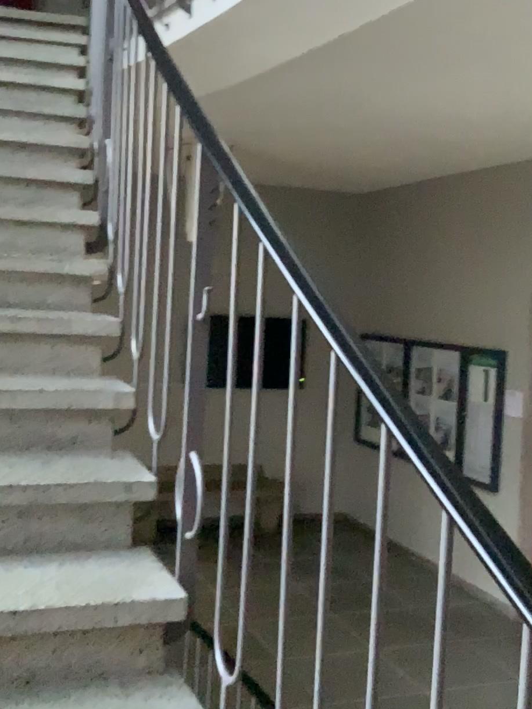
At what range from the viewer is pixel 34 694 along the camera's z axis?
1.71m

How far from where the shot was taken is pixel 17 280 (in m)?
2.83

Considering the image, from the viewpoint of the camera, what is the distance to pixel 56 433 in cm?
230

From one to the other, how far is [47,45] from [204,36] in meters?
0.89

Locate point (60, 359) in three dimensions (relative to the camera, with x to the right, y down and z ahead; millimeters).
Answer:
(-550, 13, 2509)

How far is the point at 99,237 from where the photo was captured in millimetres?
3340

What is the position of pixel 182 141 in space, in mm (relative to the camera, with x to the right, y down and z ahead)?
(-199, -510, 2216)

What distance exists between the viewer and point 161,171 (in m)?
2.24

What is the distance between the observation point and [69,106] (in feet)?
13.7

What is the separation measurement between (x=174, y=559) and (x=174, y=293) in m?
0.60

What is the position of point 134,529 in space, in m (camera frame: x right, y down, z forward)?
(-0.30, 0.40, 2.15)

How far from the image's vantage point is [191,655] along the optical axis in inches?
73.7

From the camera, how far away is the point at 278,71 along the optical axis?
448 cm

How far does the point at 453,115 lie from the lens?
4937mm
